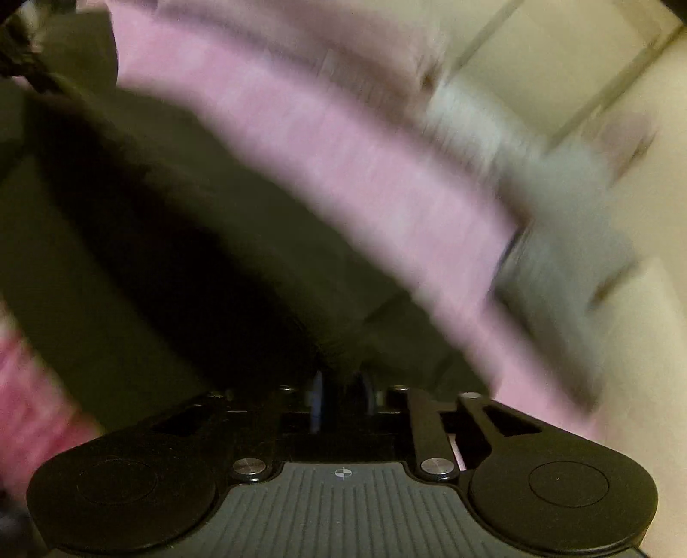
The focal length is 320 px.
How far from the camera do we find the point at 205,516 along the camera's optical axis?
1.62 inches

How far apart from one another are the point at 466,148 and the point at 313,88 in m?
0.363

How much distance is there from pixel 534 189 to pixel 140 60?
2.824ft

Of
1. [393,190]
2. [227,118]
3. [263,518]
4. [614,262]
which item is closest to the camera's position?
[263,518]

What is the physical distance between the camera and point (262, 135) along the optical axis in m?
0.417

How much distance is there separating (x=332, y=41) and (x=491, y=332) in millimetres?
655

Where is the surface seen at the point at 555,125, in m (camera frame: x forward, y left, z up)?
(1.575, -1.441, 1.164)

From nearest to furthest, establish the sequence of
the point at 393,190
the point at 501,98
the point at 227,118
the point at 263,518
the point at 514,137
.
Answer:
the point at 263,518 → the point at 227,118 → the point at 393,190 → the point at 514,137 → the point at 501,98

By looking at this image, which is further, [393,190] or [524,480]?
[393,190]

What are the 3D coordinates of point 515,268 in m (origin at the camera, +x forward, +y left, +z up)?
(0.456, -0.274, 0.046)

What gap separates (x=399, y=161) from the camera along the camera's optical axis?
576 millimetres

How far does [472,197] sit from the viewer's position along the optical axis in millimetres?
680

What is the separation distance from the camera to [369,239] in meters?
0.406

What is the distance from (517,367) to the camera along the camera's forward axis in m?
0.436

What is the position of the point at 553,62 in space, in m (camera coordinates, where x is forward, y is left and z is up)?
(1.275, -1.340, 1.494)

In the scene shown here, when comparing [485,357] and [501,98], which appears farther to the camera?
[501,98]

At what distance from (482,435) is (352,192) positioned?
0.421 meters

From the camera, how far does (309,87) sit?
0.576 metres

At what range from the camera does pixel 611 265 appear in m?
0.575

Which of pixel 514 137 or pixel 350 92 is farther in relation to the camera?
pixel 514 137

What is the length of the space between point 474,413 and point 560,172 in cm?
77.8

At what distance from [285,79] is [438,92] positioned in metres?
0.363

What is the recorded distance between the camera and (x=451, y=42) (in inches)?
57.95
